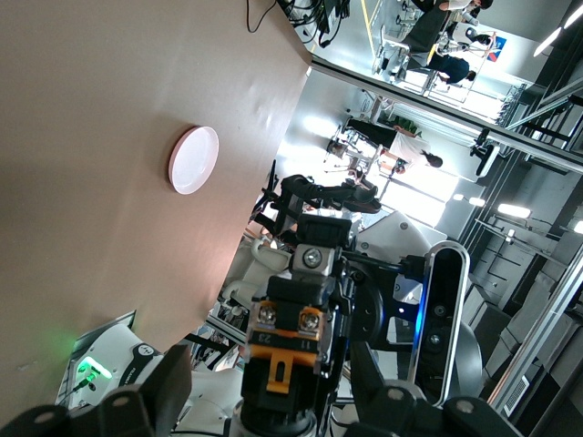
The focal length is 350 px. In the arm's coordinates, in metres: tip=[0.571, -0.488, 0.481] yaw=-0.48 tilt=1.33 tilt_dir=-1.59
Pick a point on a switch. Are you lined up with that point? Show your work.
Switch: pixel (287, 351)
Going straight down, the gripper lands at: (272, 355)
Gap right in the image ≈ 0.004 m
Gap up in the image ≈ 0.023 m
Image right, in the arm's axes = (cos(yaw), sin(yaw)) = (cos(-0.48), sin(-0.48)) = (0.887, -0.462)
Image up, in the arm's axes = (-sin(yaw), cos(yaw)) = (0.462, 0.887)
Move = gap right × image right + gap up × image up = 0.004 × (0.887, -0.462) + 0.023 × (0.462, 0.887) = (0.014, 0.019) m
New position = tip + move = (0.571, -0.488) + (0.014, 0.019) = (0.585, -0.469) m
Distance to move = √(0.014² + 0.019²) = 0.024 m
Lined up (within 0.02 m)? 0.024 ≥ 0.02, so no
